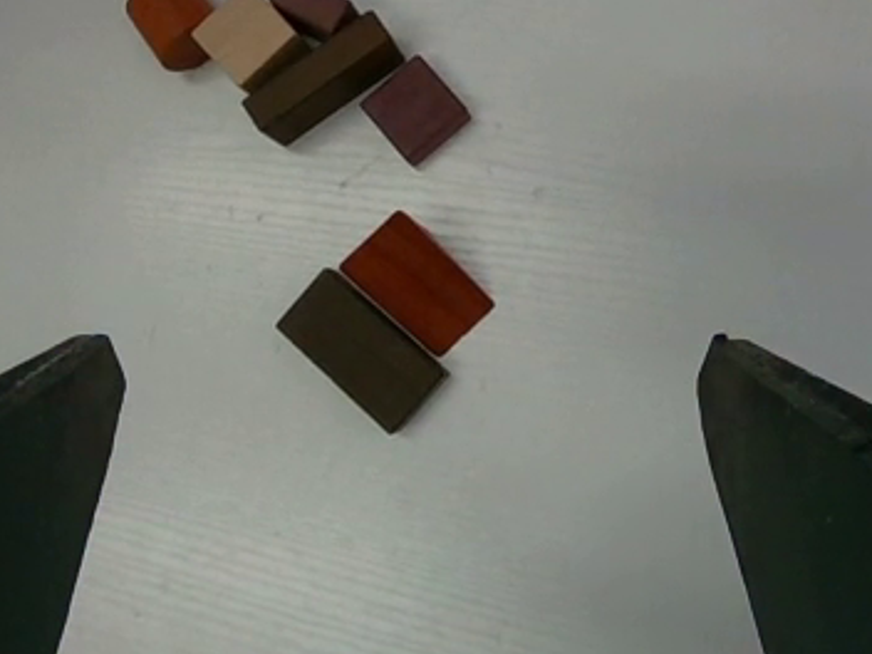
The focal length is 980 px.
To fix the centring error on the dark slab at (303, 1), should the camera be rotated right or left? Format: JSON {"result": "left"}
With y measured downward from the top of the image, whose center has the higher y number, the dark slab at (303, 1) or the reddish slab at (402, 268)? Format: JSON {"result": "the reddish slab"}
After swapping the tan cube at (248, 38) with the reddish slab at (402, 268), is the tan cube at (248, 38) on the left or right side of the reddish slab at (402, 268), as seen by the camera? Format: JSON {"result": "right"}
